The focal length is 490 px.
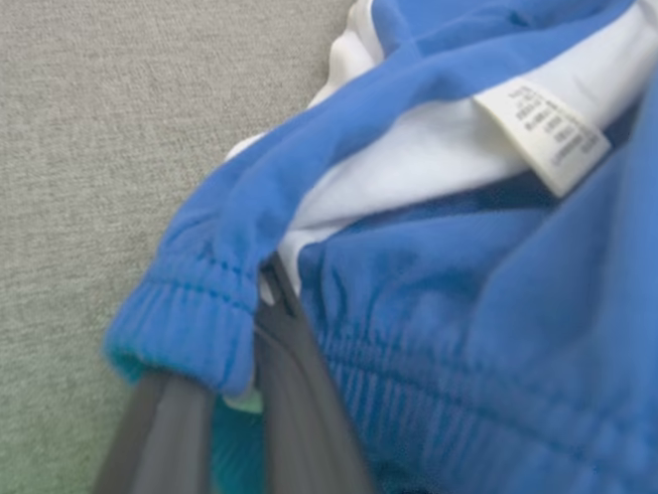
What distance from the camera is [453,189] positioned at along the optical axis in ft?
0.412

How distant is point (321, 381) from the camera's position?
0.075 meters

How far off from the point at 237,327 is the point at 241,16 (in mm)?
129

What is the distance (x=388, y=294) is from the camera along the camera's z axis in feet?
0.342

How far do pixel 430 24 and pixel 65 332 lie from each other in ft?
0.484

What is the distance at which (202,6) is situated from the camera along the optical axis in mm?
163

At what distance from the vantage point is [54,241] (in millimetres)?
101

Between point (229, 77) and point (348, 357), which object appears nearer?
point (348, 357)

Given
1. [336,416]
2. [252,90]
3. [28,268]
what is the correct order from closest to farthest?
[336,416] < [28,268] < [252,90]

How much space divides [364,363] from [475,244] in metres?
0.034

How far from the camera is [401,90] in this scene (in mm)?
125

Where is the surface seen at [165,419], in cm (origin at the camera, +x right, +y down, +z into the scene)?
(-2.2, 2.4, 6.5)

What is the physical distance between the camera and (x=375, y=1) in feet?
0.543

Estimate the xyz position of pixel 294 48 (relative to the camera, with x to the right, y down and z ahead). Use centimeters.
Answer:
(-1.2, -6.7, 16.1)

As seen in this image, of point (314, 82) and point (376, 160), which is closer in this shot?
point (376, 160)

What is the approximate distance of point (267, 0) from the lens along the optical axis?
0.572ft

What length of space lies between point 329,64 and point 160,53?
5.5 centimetres

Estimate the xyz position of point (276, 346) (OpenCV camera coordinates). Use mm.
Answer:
(-9, 16, 80)

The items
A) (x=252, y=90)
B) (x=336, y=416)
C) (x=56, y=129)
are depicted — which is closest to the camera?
(x=336, y=416)

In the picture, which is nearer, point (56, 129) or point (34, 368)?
point (34, 368)

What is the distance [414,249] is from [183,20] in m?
0.113

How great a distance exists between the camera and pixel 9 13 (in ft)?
0.443
